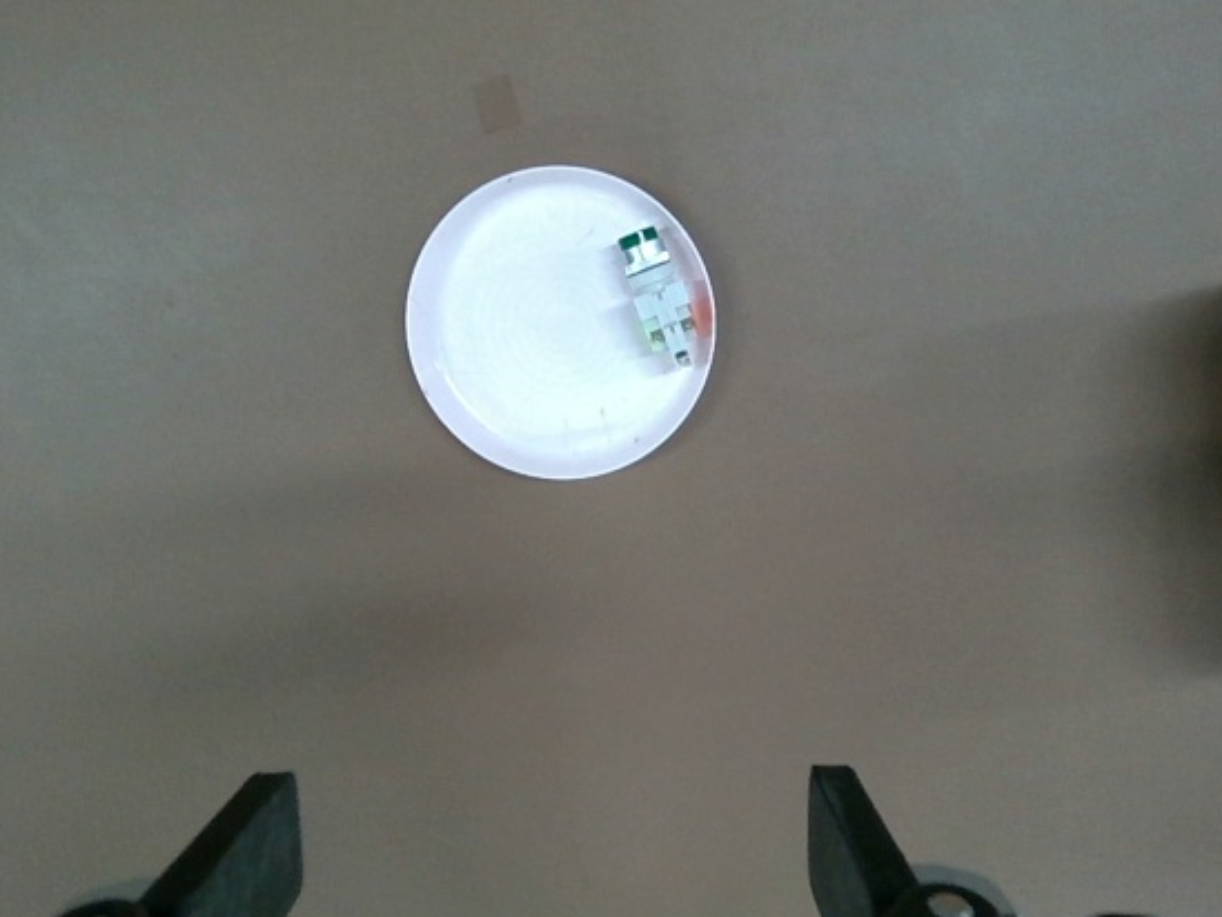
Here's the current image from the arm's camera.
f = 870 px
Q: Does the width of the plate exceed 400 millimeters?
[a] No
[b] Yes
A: [a]
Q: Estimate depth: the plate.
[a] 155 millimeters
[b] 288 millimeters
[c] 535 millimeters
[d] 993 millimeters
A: [c]
